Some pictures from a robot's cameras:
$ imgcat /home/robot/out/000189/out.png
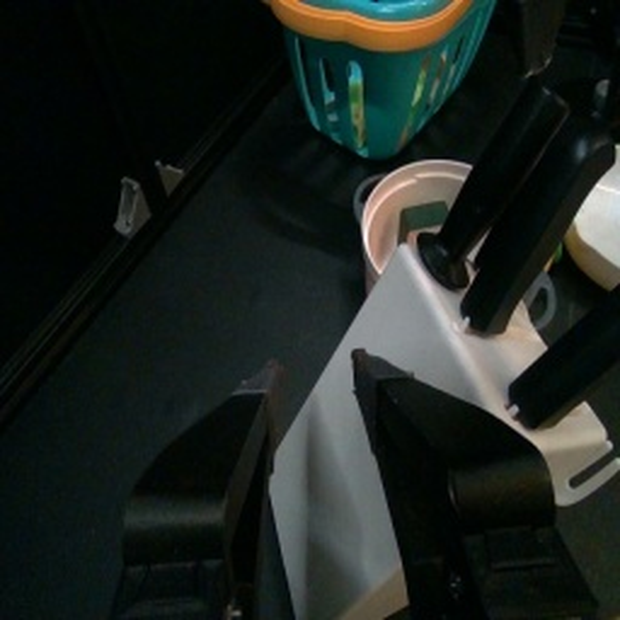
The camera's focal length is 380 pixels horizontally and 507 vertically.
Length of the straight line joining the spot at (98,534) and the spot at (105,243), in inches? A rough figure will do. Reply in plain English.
The Euclidean distance from the spot at (98,534) to the spot at (105,243) measures 7 in.
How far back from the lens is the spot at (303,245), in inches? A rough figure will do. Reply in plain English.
In this image, the depth of the spot at (303,245) is roughly 13 in.
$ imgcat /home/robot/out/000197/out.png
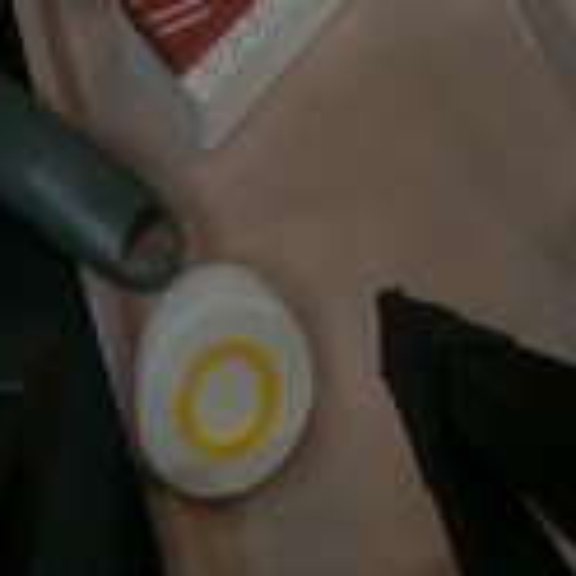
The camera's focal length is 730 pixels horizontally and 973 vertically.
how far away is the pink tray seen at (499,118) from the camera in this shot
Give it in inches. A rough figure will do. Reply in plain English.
The camera's distance to the pink tray seen at (499,118) comes out to 8 in.
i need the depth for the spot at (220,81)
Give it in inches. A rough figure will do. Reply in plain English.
The range from the camera to the spot at (220,81) is 7 in.
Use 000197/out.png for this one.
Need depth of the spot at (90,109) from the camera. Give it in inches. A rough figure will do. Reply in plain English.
Seen from the camera, the spot at (90,109) lies at a depth of 8 in.
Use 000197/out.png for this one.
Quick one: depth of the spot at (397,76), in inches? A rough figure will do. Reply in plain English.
The spot at (397,76) appears at a camera distance of 8 in.
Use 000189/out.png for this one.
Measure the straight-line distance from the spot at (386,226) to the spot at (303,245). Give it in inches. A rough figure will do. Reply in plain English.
The spot at (303,245) lies at a distance from the spot at (386,226) of about 3 in.
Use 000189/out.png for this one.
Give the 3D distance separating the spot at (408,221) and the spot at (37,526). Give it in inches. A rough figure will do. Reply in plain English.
The estimated distance from the spot at (37,526) to the spot at (408,221) is 12 in.
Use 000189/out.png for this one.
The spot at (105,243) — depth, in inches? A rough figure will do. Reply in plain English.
The spot at (105,243) has a depth from the camera of 13 in.
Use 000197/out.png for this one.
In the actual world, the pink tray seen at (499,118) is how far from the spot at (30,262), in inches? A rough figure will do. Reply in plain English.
The actual distance between the pink tray seen at (499,118) and the spot at (30,262) is close to 5 in.
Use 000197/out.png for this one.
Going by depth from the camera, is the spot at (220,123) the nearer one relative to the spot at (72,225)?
No
